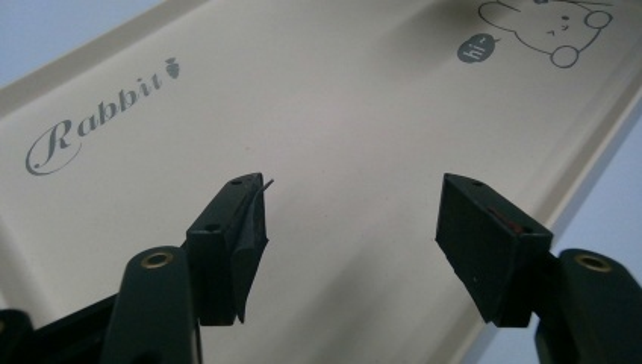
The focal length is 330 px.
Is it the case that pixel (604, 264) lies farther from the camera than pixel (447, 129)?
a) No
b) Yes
a
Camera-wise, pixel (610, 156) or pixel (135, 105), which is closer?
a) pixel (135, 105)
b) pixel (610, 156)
b
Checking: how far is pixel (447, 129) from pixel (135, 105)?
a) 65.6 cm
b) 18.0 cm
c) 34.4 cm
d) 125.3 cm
b
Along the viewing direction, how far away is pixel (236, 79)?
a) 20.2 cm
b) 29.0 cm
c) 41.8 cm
a
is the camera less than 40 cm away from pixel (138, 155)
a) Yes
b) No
a
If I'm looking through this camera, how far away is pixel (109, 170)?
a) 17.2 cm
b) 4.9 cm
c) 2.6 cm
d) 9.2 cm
a
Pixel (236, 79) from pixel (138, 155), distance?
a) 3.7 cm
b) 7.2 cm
b
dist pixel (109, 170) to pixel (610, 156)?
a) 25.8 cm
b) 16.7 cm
a
